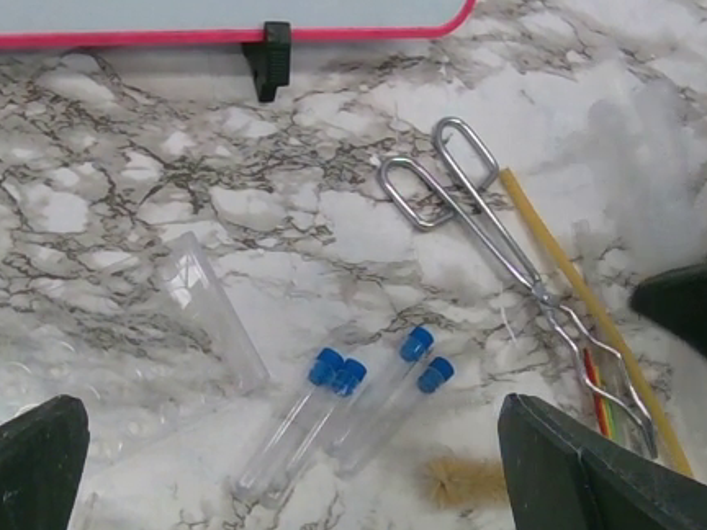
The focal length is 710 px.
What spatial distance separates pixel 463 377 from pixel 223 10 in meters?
0.225

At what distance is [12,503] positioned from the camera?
0.107 m

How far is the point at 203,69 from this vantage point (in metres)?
0.385

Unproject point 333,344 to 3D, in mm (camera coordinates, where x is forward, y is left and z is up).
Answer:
(363, 11, -41)

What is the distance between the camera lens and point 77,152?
343mm

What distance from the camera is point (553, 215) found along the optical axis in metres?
0.451

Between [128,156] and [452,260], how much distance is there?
18.5cm

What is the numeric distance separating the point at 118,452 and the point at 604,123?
0.378 metres

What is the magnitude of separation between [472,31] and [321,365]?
9.97 inches

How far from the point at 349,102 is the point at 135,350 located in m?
0.190

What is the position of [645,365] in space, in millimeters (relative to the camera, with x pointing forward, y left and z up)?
(442, -182, -63)

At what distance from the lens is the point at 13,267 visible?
31.4 centimetres

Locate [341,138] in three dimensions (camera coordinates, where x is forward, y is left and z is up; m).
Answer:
(0.406, 0.007, 0.070)

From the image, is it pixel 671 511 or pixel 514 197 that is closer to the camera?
pixel 671 511

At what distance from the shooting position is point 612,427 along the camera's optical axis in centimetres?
41.5

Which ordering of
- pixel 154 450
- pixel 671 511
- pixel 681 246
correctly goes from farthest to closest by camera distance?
pixel 681 246
pixel 154 450
pixel 671 511

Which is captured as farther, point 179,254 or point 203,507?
point 179,254

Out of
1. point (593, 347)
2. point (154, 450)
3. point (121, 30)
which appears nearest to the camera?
point (154, 450)

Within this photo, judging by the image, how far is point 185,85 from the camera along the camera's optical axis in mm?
377

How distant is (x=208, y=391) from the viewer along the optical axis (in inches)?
12.99

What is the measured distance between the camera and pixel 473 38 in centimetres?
47.1

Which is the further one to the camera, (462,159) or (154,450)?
(462,159)

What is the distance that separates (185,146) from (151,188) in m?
0.031
